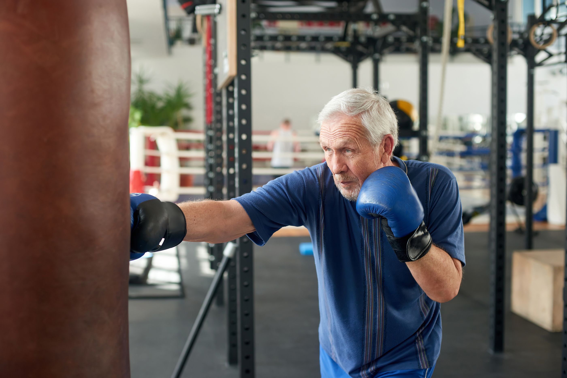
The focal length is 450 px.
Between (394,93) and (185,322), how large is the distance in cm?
1314

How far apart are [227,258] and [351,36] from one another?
171 inches

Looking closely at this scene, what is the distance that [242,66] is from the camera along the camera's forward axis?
6.32 feet

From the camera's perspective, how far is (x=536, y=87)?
14.1m

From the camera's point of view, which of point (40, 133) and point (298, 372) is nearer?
point (40, 133)

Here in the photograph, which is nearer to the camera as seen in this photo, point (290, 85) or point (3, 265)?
point (3, 265)

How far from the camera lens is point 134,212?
1022mm

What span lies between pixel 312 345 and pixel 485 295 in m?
1.89

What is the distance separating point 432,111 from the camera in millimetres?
17062

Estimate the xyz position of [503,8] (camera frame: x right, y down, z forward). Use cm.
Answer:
(138, -113, 284)

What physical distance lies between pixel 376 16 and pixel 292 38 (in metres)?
1.33

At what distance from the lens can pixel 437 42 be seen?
18.7 feet

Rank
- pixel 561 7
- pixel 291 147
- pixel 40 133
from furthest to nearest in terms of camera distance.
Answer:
pixel 561 7 > pixel 291 147 > pixel 40 133

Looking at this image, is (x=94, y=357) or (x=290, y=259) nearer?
(x=94, y=357)

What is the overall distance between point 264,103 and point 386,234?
13752 mm

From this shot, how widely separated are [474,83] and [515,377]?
48.2 feet

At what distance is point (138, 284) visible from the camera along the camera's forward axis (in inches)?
165

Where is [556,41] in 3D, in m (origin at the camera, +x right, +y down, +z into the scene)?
(8.72, -4.72, 14.45)

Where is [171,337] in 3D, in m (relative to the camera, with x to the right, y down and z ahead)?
(-0.76, 1.00, 3.05)

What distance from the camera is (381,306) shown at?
1.42 metres

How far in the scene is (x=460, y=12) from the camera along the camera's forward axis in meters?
2.72

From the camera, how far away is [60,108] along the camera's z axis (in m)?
0.57

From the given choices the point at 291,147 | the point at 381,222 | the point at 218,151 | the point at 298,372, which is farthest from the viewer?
the point at 291,147
